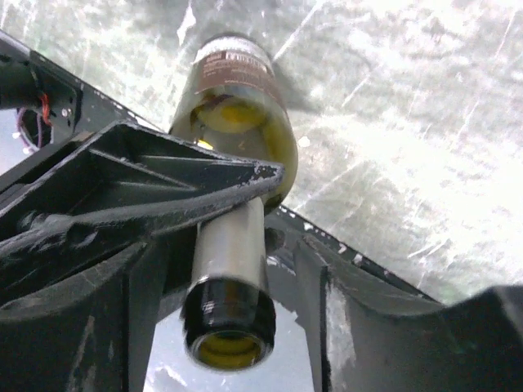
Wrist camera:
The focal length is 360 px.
Q1. would 9 in of forward travel leave the gripper short of the tan label near (x=230, y=67)
A1. no

